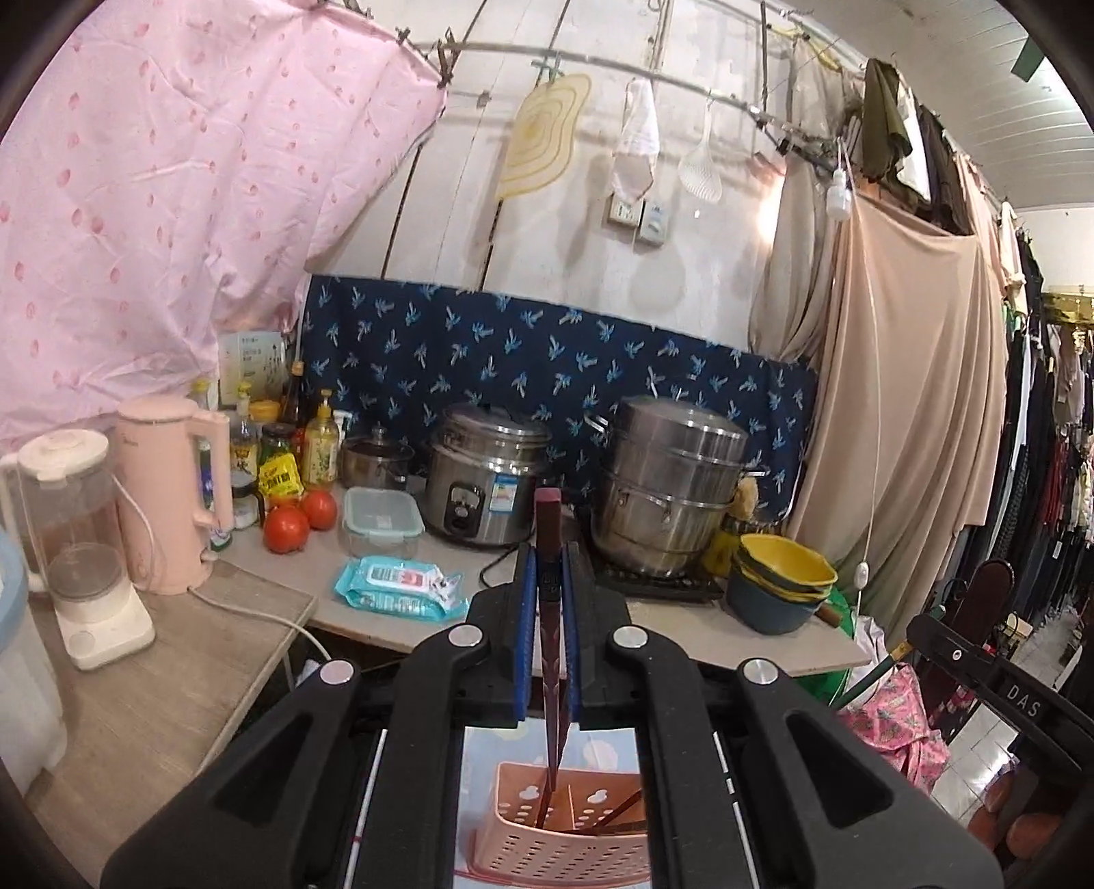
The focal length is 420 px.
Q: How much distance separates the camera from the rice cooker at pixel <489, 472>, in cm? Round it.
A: 77cm
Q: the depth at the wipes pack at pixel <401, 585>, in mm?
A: 568mm
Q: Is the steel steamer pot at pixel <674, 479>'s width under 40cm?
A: yep
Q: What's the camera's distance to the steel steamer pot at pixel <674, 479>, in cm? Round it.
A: 72cm
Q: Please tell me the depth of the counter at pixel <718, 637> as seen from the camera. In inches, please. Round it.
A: 27in
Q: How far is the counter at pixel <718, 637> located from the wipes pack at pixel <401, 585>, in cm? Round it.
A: 56cm
